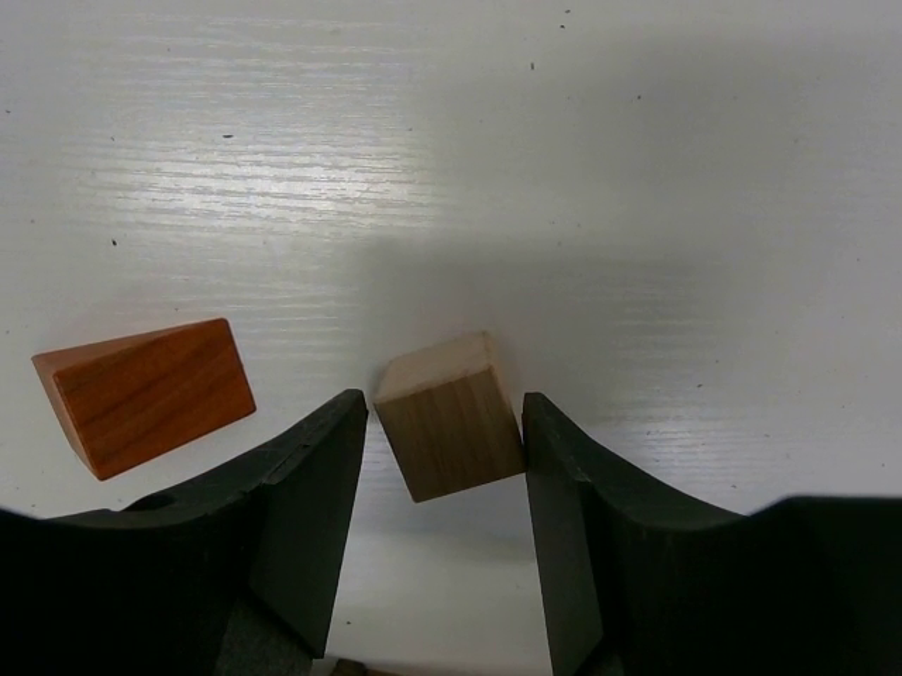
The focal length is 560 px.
Input: To tow the reddish-orange wedge closer to the centre of the photo, which side of it should the rope be tied to, right or left?
Output: right
Input: If a robot misplaced the reddish-orange wedge onto the light tan cube at pixel (451, 423)'s location, which direction in the image fixes it, right or left?
Output: left
